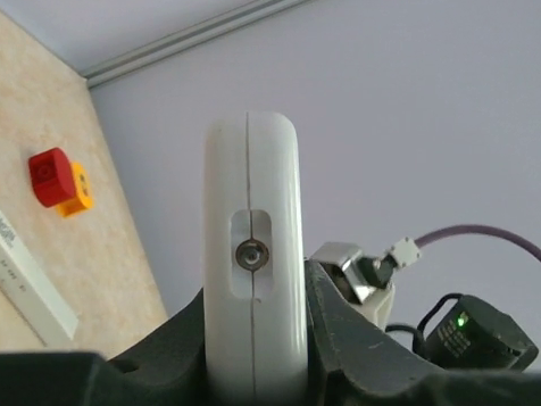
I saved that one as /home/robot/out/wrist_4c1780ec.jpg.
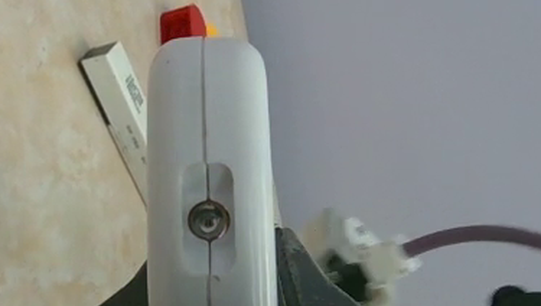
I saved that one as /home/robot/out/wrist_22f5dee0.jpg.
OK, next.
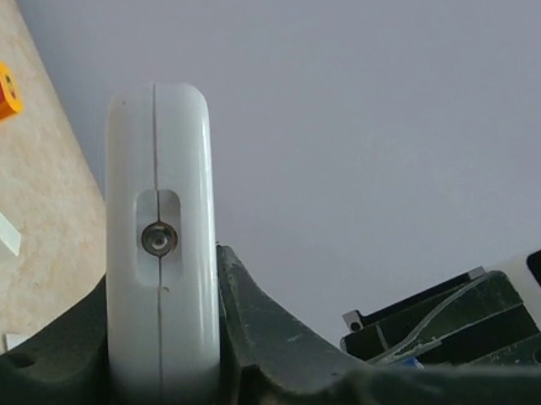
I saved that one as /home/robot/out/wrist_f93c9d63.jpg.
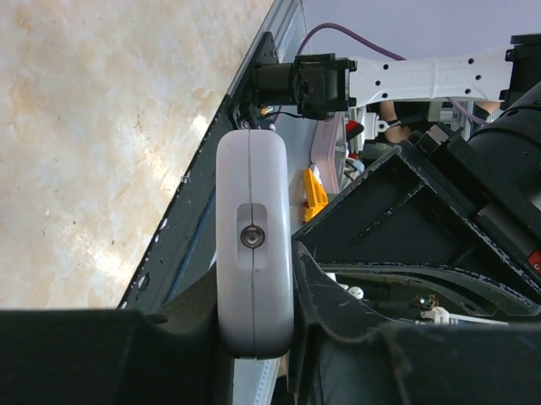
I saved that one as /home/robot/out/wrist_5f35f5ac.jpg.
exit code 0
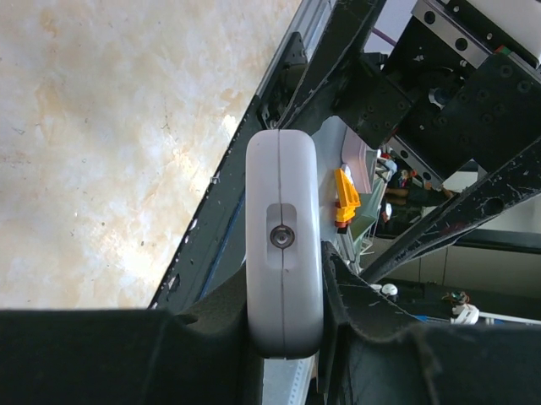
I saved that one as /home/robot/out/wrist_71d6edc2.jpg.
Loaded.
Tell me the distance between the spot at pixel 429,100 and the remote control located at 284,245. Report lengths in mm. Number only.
163
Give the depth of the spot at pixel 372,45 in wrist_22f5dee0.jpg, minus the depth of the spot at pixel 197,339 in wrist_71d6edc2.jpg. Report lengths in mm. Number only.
855
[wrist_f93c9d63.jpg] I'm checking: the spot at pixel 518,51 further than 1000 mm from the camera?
no
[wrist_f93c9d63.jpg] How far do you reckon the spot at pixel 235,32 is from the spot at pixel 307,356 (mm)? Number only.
821
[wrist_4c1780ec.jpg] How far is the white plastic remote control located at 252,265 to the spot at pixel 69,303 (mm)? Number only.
490
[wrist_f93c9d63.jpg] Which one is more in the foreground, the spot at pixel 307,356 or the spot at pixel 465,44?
spot at pixel 307,356
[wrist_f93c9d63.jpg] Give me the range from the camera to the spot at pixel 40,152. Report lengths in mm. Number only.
635
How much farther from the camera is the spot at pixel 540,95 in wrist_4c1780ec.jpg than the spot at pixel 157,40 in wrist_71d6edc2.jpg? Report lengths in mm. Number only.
536
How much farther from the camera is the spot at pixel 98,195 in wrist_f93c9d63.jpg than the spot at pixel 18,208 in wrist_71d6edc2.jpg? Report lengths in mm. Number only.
557
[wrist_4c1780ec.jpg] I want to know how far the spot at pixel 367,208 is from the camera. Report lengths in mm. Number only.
867
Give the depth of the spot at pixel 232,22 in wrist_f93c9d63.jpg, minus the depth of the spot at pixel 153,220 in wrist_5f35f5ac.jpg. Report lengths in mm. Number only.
473
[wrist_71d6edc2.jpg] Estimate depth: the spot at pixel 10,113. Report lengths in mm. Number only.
223
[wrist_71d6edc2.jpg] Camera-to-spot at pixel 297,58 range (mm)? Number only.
593
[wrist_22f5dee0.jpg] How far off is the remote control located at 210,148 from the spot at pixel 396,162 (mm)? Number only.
822
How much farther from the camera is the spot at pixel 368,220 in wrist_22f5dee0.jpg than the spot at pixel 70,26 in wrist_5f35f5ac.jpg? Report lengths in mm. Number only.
630
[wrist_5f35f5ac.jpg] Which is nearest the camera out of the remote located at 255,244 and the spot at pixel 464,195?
remote located at 255,244
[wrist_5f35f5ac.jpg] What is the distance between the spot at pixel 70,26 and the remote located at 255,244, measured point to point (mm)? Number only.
265
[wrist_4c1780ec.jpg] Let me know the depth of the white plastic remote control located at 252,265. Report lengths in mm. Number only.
81
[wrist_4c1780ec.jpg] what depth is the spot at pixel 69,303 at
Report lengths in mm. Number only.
514
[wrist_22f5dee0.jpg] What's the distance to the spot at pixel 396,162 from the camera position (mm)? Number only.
882
